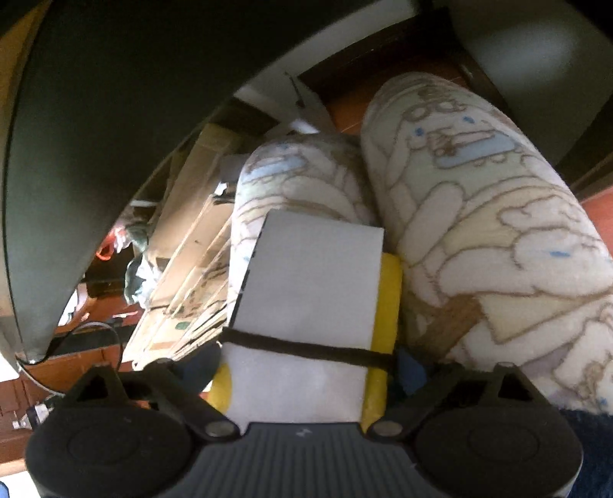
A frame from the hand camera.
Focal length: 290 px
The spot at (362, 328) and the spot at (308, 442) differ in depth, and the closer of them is the spot at (308, 442).
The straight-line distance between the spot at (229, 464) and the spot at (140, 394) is 0.045 m.
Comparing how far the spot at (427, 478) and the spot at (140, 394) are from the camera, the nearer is the spot at (427, 478).
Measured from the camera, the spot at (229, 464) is 0.045 m away.
